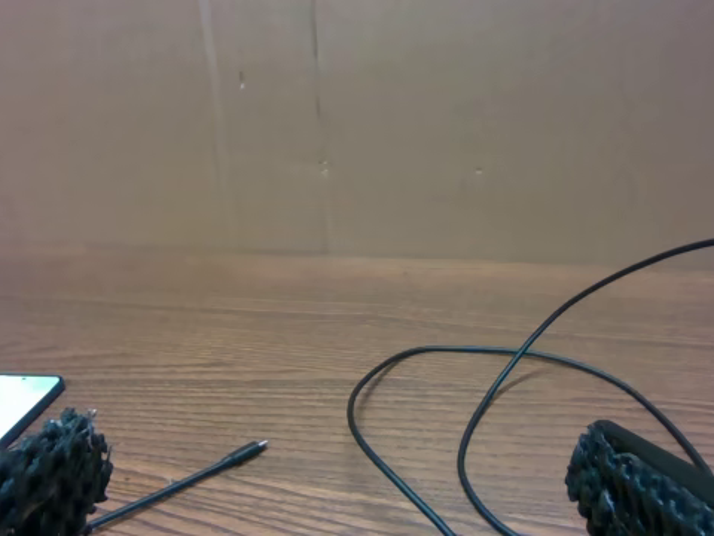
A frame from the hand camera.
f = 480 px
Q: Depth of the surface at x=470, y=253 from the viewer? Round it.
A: 0.61 meters.
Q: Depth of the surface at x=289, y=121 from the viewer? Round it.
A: 0.59 meters.
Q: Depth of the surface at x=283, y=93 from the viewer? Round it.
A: 0.58 meters.
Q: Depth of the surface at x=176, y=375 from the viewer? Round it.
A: 0.43 meters.
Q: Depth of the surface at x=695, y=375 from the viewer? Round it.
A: 0.39 meters.
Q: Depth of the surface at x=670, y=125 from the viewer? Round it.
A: 0.51 meters.
